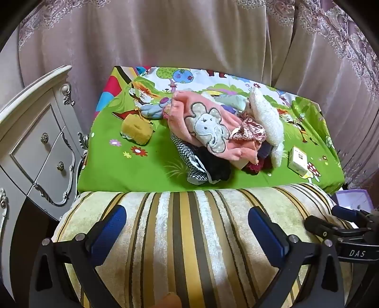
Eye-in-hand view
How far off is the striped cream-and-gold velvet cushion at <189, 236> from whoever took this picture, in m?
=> 0.118
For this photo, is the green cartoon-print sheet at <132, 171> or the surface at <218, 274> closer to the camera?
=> surface at <218, 274>
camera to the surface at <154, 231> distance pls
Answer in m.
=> 0.123
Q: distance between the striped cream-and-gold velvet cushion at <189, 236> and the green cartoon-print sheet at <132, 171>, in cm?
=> 16.6
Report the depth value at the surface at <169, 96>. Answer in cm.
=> 49.8
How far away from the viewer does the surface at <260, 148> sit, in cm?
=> 24.3
